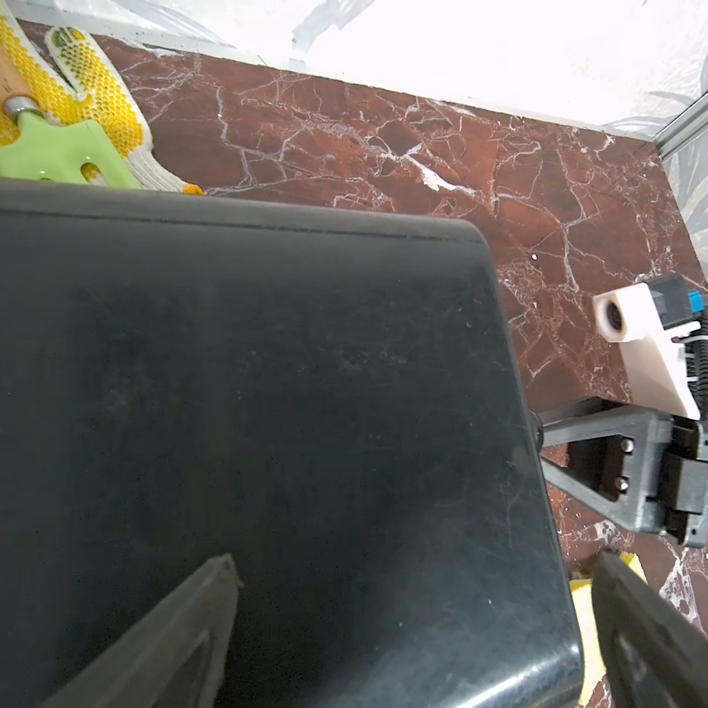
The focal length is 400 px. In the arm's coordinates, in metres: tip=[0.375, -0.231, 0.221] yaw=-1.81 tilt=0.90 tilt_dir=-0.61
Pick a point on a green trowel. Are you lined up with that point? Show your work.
Green trowel: pixel (50, 154)
Spot straight below the gripper: (377, 565)
Gap right in the picture ≈ -0.177 m
Gap up in the picture ≈ 0.221 m
Picture right, in the arm's axes = (cos(yaw), sin(yaw)) = (cos(-1.81), sin(-1.81)) = (-0.237, -0.972)
Picture up, in the arm's axes = (-sin(yaw), cos(yaw)) = (0.972, -0.237)
Move = gap right × picture right + gap up × picture up = -0.177 × (-0.237, -0.972) + 0.221 × (0.972, -0.237) = (0.257, 0.120) m
Target = tip + move = (0.375, -0.231) + (0.257, 0.120) = (0.632, -0.111) m
Distance to move = √(0.257² + 0.120²) = 0.284 m
Lined up (within 0.02 m)? 0.284 ≥ 0.02, so no
